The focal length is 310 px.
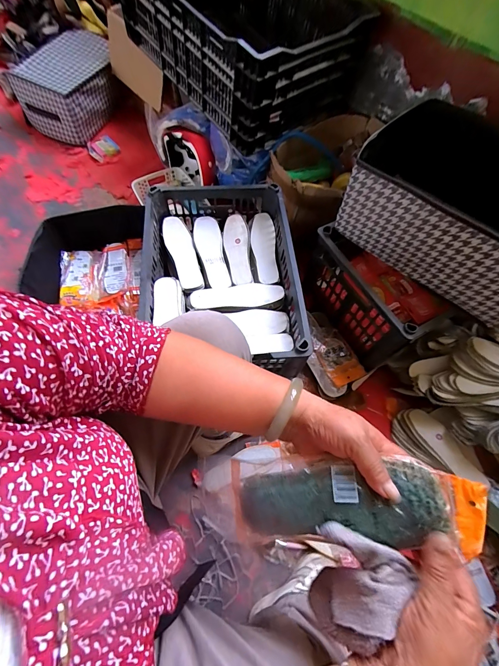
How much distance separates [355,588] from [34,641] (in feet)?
0.79

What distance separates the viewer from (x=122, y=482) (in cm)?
26.4

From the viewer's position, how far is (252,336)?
691mm

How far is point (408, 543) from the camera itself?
0.27 metres

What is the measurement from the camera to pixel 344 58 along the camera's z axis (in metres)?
0.80

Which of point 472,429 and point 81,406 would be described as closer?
point 81,406

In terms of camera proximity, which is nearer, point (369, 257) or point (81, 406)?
point (81, 406)

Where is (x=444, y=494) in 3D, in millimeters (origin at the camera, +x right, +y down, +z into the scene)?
(169, 141, 267)

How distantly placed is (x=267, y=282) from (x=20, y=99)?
4.874 feet

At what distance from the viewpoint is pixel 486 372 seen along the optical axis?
0.70 m

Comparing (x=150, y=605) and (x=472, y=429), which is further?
(x=472, y=429)

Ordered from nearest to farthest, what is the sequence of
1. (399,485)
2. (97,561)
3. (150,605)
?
(97,561)
(150,605)
(399,485)

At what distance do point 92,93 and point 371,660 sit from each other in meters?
1.79

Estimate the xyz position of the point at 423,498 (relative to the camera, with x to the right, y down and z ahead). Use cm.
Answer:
(15.2, 14.5, 26.7)

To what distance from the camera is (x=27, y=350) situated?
0.690 ft

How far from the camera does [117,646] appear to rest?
20.4cm

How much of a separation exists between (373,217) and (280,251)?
0.23 metres

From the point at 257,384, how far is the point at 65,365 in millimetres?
173

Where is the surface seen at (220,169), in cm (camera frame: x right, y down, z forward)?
(-9.2, -51.8, 98.6)

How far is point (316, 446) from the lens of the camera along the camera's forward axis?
11.98 inches

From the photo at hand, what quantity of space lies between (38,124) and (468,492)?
1.90 meters

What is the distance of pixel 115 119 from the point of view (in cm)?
136.7

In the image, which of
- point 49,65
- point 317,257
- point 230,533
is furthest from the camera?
point 49,65
